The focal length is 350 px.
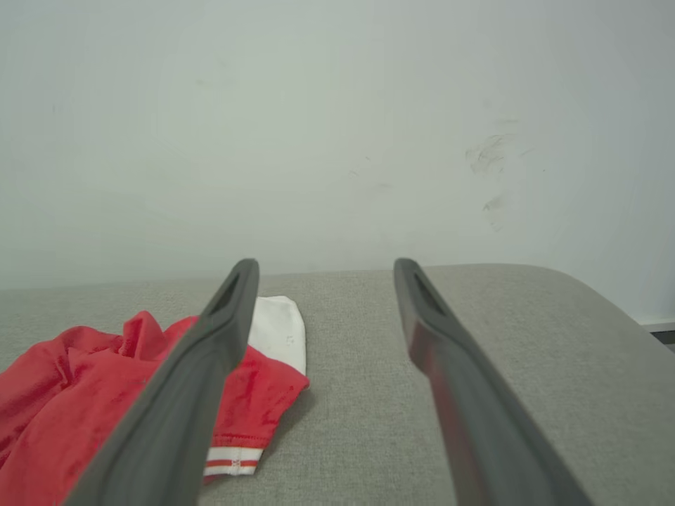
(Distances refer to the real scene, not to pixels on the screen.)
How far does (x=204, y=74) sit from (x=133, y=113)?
14.2 cm

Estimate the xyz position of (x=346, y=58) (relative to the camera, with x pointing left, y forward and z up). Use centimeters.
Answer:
(-1.5, 52.8, 30.3)

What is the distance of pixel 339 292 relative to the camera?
0.421m

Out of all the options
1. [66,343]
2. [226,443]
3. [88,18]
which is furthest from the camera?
[88,18]

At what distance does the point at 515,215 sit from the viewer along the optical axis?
64.1 centimetres

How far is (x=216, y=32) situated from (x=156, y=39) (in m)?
0.097

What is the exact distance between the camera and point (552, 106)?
0.562m

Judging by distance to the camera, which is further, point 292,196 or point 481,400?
point 292,196

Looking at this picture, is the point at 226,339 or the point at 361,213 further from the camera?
the point at 361,213

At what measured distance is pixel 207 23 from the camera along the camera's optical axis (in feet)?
1.649

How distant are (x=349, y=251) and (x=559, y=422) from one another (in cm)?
45.7

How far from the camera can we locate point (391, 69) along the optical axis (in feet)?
1.758

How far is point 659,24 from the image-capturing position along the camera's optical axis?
51.2 cm

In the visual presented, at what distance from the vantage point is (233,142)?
0.577m

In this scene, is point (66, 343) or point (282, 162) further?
point (282, 162)

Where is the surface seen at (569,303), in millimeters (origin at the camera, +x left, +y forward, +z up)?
(-258, 387, -57)

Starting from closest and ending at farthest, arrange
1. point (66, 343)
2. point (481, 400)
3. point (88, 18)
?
point (481, 400)
point (66, 343)
point (88, 18)

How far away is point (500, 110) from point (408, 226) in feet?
0.798

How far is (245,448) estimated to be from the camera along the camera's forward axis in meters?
0.221

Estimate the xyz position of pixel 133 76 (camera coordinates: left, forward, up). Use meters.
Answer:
(0.328, 0.530, 0.285)

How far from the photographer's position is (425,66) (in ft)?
1.756

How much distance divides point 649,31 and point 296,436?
0.750 meters

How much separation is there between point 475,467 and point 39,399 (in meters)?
0.302
